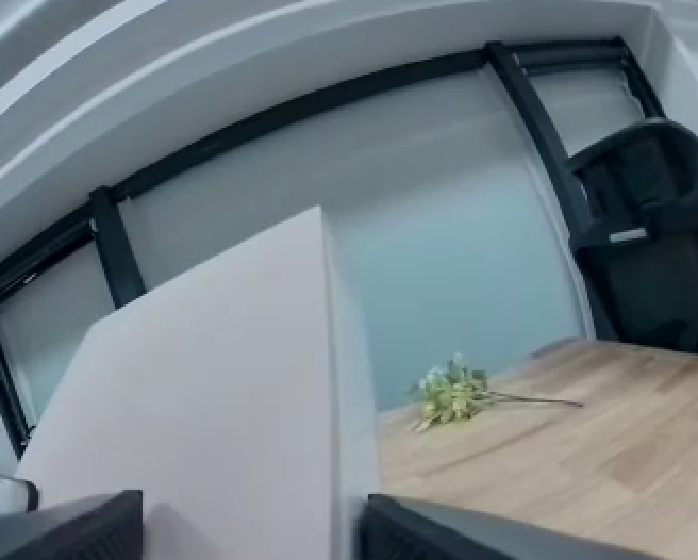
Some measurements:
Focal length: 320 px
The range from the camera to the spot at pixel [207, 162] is 44.5 inches.
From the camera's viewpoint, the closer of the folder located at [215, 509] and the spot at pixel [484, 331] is the folder located at [215, 509].
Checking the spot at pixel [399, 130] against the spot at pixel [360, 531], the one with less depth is the spot at pixel [360, 531].
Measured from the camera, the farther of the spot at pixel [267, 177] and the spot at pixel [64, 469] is the spot at pixel [267, 177].
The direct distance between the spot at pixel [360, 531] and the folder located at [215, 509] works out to 1.7 inches.
